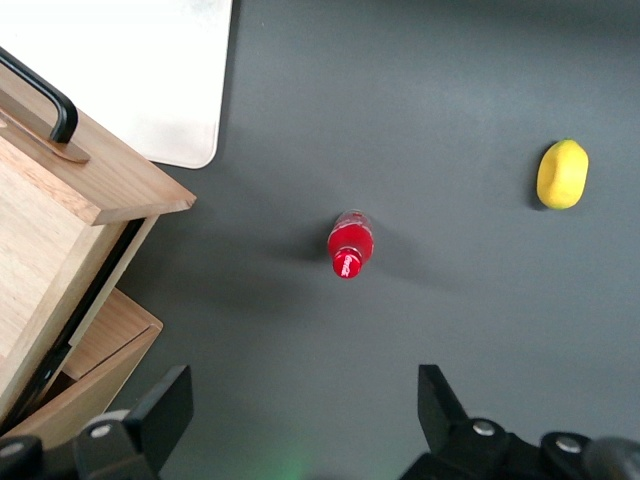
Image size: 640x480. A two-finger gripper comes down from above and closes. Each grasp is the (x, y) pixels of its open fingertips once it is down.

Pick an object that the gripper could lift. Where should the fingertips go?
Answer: [[323, 240], [375, 270]]

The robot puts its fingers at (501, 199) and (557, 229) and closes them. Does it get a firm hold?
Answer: No

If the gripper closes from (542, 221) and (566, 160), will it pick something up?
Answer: No

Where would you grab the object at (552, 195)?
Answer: [[531, 157], [587, 191]]

